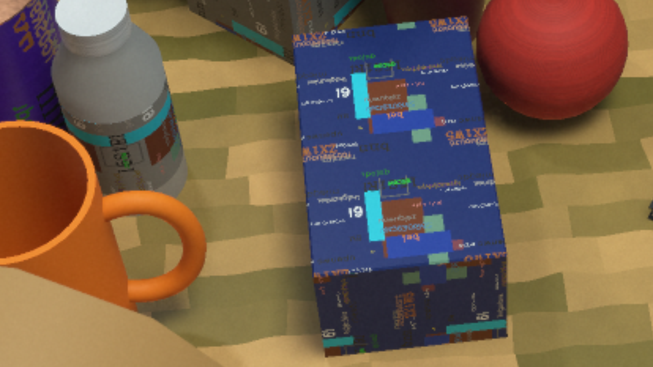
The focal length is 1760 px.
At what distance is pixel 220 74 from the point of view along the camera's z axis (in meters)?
0.86

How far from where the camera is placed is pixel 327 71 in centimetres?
77.5

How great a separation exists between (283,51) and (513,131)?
0.12 meters

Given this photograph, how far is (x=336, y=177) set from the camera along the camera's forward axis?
73.9cm

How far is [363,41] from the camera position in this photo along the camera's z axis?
78.4cm

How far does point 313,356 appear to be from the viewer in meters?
0.76

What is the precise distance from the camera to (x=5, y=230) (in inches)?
30.05

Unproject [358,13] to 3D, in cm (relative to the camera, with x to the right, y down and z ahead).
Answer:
(1.6, -8.5, 88.0)

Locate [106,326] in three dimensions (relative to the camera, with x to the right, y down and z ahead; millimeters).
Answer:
(-34, 22, 276)

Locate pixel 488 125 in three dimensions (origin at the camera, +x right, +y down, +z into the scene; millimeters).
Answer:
(76, -27, 829)

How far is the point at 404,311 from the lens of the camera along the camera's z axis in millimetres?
734

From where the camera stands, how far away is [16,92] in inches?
30.72

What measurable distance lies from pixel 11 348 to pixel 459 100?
0.51 meters

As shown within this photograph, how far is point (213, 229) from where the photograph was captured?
0.81 metres
